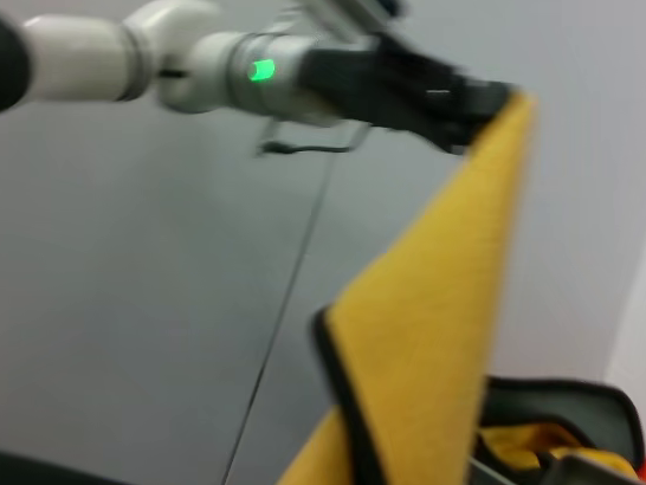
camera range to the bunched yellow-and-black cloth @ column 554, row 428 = 591mm
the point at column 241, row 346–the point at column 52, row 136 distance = 273mm
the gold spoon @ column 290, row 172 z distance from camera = not in view
